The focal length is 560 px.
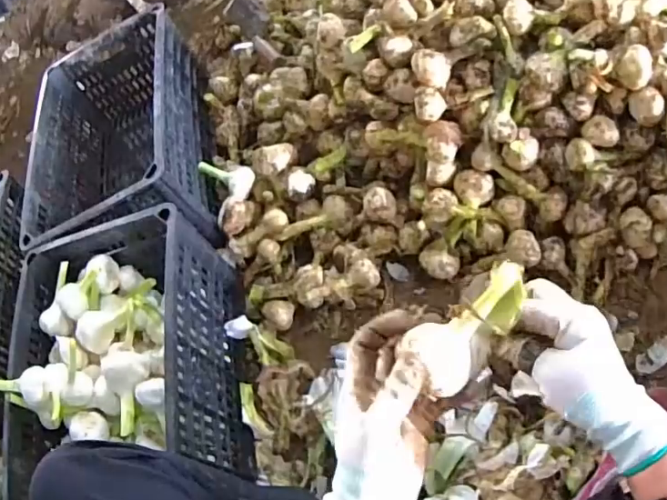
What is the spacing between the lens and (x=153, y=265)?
81.9 cm

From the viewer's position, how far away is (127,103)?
1.126 m

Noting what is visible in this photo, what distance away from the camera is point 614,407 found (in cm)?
32.4

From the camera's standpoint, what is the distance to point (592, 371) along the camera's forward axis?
336 millimetres

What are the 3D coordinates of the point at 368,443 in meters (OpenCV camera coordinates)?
(0.019, 0.125, 0.348)

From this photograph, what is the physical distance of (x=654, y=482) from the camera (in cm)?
30.4

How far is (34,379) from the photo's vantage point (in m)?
0.684

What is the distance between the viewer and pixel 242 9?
1.076 metres

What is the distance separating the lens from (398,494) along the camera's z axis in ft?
1.216

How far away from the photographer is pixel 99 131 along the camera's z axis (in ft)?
3.771
